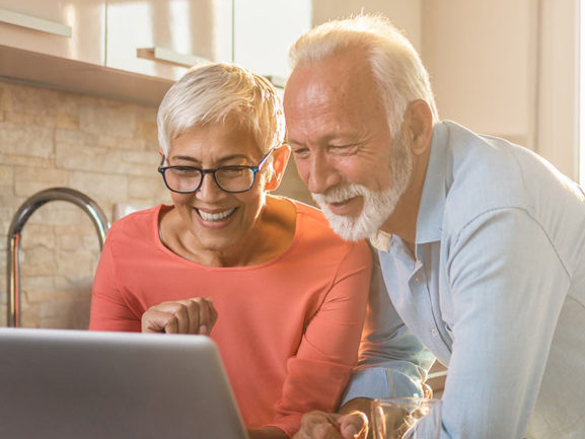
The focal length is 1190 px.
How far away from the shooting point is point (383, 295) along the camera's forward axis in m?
1.66

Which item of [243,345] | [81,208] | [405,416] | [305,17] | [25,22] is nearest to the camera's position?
[405,416]

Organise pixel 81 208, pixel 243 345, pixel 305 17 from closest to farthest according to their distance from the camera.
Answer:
1. pixel 243 345
2. pixel 81 208
3. pixel 305 17

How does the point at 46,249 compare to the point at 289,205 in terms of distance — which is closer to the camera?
the point at 289,205

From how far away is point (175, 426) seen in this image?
100 centimetres

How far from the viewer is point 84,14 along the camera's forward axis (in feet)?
6.89

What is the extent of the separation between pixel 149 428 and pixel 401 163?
1.77 ft

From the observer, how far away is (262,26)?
2.66m

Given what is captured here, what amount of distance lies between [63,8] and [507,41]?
1.88m

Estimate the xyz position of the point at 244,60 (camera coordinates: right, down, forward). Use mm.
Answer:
(-101, -344, 2594)

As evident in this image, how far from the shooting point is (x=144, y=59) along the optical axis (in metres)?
2.25

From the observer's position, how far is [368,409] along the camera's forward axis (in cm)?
154

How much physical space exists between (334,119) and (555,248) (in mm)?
305

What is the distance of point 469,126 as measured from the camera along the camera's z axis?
363 centimetres

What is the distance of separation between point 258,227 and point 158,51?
680 mm

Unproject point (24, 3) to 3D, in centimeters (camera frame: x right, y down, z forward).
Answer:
(-42, -35, 197)

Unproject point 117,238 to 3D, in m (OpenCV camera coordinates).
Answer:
(-0.24, 0.03, 1.71)

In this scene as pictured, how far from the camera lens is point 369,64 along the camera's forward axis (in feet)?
4.66

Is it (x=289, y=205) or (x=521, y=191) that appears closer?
(x=521, y=191)

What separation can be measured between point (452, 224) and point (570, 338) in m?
0.28

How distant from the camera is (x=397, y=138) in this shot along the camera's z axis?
1.42 m

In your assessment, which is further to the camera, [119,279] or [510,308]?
[119,279]

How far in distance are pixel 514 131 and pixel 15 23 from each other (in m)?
1.99
